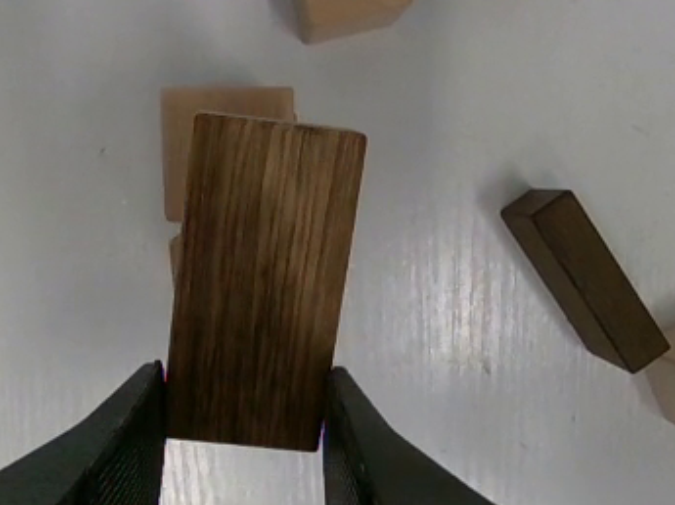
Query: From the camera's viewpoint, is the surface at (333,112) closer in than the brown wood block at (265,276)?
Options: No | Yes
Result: No
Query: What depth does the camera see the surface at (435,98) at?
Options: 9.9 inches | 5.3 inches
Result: 9.9 inches
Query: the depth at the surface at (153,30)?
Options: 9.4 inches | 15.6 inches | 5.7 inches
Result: 9.4 inches
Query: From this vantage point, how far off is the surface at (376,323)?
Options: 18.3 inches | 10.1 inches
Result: 10.1 inches
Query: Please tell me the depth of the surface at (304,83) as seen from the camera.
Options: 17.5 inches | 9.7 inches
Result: 9.7 inches
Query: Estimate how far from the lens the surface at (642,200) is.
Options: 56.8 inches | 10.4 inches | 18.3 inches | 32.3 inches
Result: 10.4 inches
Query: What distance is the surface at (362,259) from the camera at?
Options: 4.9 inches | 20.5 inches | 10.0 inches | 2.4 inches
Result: 10.0 inches
